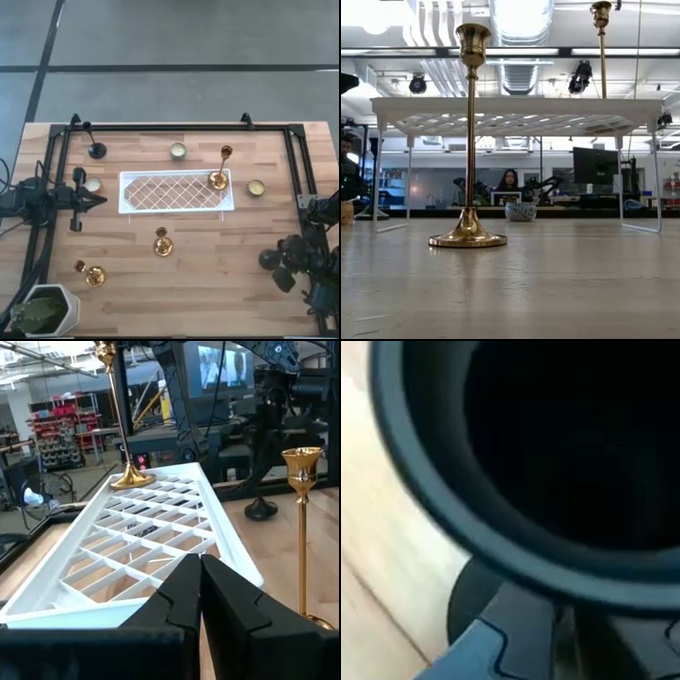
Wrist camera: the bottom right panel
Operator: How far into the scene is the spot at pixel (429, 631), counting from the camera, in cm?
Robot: 20.3 cm, roughly.
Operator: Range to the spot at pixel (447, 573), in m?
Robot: It's roughly 0.207 m from the lens.
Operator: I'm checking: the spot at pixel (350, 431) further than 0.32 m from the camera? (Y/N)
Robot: N
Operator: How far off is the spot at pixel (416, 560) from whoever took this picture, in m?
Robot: It's roughly 0.209 m from the lens.
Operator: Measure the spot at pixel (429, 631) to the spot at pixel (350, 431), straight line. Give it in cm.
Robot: Somewhere around 8.7 cm.
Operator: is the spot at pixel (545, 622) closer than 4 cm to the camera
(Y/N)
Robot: N
